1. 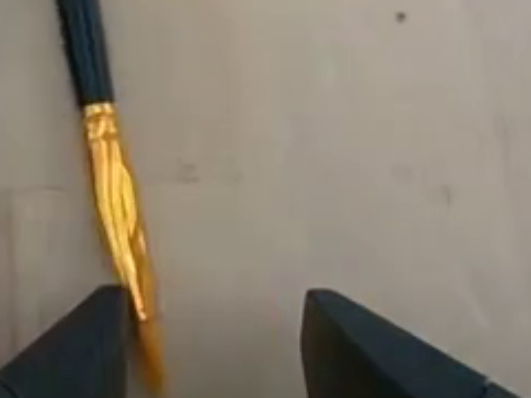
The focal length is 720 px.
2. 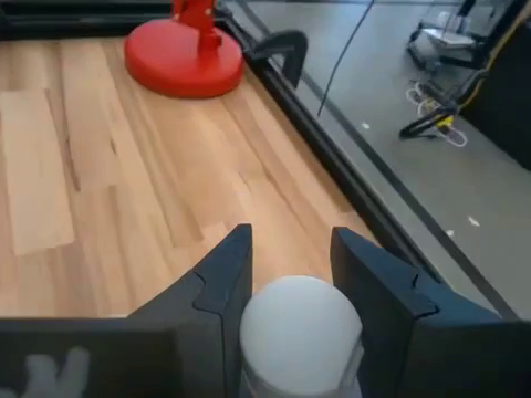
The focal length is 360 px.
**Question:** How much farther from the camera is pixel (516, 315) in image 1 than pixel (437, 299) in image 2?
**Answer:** 66 millimetres.

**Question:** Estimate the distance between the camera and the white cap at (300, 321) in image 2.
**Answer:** ~76 millimetres.

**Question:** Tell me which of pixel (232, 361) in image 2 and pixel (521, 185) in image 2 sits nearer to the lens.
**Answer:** Pixel (232, 361) in image 2.

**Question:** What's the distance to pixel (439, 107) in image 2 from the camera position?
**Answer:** ~1976 millimetres.

